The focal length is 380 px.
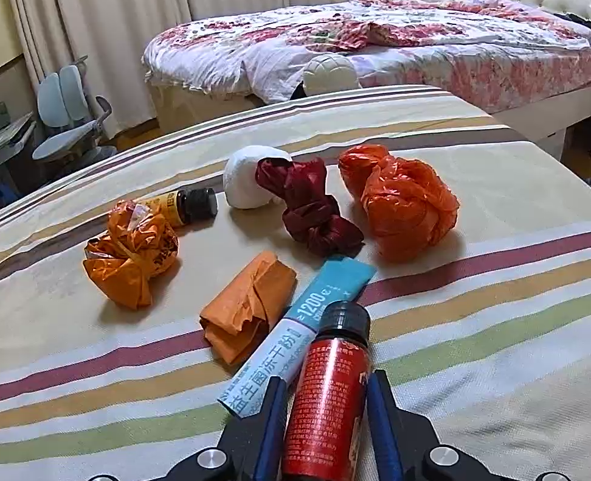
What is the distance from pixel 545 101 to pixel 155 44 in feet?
5.677

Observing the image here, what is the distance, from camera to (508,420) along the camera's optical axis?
0.103m

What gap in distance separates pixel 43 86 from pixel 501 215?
2623 mm

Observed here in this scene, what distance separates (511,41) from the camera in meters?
0.846

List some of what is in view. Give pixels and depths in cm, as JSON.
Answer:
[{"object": "folded orange paper", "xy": [245, 312], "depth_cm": 14.5}, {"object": "small yellow bottle", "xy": [187, 206], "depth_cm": 22.8}, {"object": "knotted dark red cloth", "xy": [309, 207], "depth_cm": 18.0}, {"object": "crumpled orange wrapper", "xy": [133, 257], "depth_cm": 18.0}, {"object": "bunched orange-red plastic bag", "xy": [403, 203], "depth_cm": 15.4}, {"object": "small red bottle", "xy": [329, 403], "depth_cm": 9.9}]

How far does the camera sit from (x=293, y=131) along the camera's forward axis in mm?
333

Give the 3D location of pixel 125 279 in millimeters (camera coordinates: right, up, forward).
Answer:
(-87, -17, 175)

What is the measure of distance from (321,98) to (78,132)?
208.2 cm

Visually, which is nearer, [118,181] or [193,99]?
[118,181]

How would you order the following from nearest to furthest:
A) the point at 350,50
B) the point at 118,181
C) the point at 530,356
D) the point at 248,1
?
1. the point at 530,356
2. the point at 118,181
3. the point at 350,50
4. the point at 248,1

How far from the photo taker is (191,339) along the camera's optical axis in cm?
16.0

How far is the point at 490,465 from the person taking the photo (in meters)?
0.093

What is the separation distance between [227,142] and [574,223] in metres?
0.295

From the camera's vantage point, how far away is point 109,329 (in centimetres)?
17.6

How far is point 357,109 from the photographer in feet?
1.186

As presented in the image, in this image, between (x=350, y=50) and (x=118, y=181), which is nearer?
(x=118, y=181)

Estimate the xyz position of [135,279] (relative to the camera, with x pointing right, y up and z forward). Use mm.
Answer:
(-82, -17, 177)

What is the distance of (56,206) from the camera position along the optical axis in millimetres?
337
